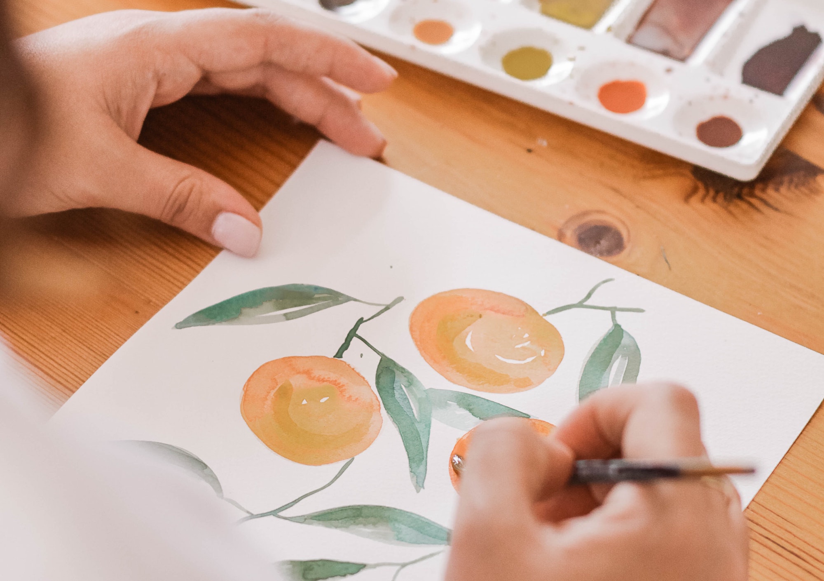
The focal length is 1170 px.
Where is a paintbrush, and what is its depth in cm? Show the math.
Pixel: (639, 469)
Endpoints: (454, 469), (753, 469)
Apparent size = 753 - 454 = 299 px
Actual size ≈ 11.0 cm
Distance from the camera = focal length * actual size / apparent size = 1170 * 11.0 / 299 = 43.0 cm
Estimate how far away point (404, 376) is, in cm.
58.1
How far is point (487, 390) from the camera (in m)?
0.575
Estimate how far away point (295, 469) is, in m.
0.551
